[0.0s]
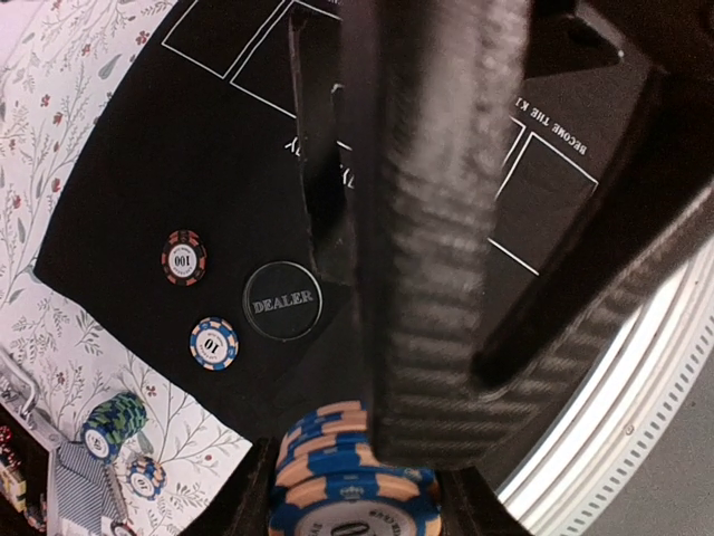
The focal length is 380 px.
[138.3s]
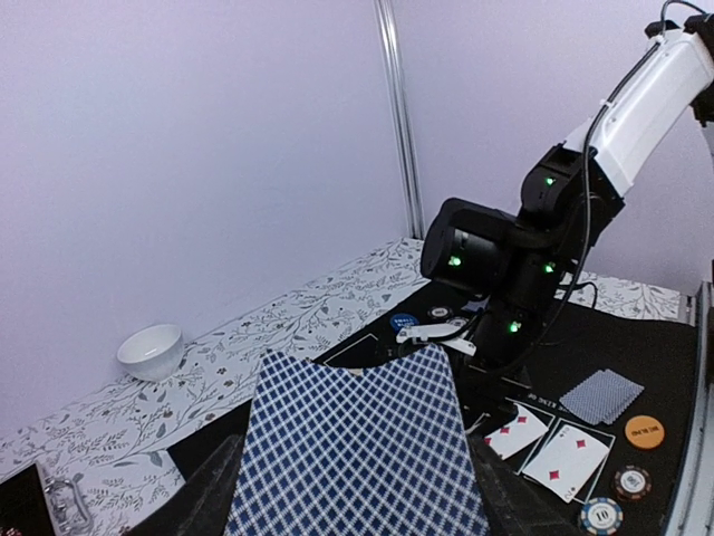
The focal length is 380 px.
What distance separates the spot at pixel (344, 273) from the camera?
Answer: 854 millimeters.
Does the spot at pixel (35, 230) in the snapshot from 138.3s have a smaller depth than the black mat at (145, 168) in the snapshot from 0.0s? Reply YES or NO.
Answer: NO.
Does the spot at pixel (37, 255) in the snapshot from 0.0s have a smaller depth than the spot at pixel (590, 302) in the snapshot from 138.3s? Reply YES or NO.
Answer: YES.
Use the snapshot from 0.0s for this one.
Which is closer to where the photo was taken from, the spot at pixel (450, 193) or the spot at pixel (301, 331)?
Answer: The spot at pixel (450, 193).
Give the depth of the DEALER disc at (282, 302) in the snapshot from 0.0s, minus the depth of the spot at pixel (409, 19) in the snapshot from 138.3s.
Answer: -518 millimeters.
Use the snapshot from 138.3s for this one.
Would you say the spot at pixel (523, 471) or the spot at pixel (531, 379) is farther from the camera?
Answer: The spot at pixel (531, 379).
